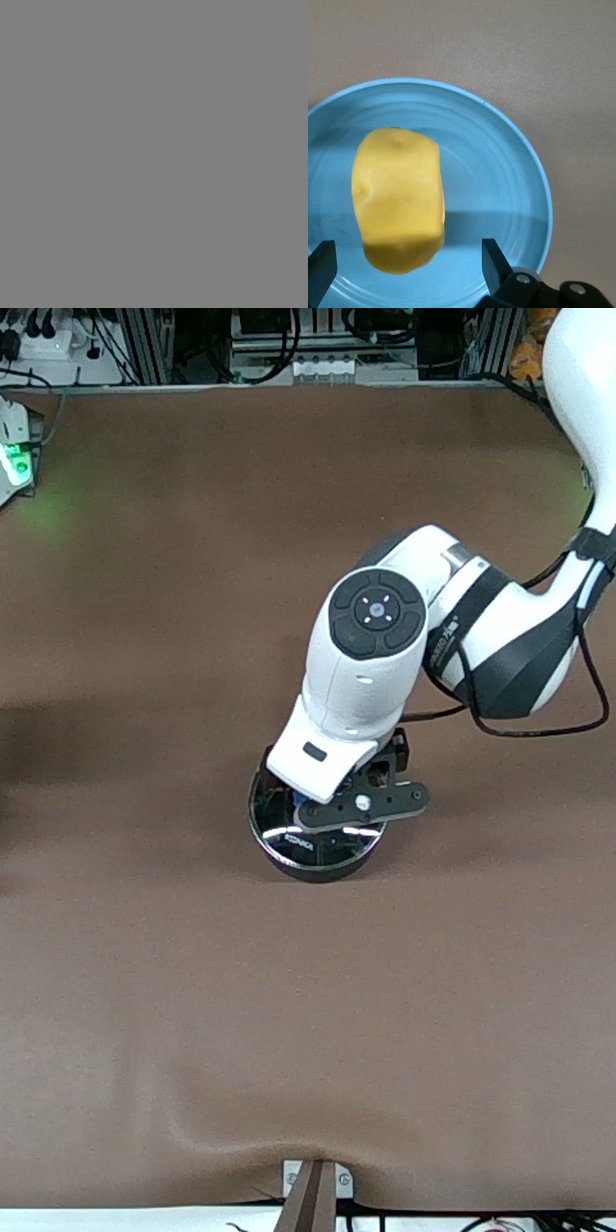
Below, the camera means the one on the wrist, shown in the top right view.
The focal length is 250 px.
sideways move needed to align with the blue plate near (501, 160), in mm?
right: 62 millimetres
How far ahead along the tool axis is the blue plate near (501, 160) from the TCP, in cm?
0.9 centimetres
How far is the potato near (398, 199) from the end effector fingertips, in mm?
44 millimetres
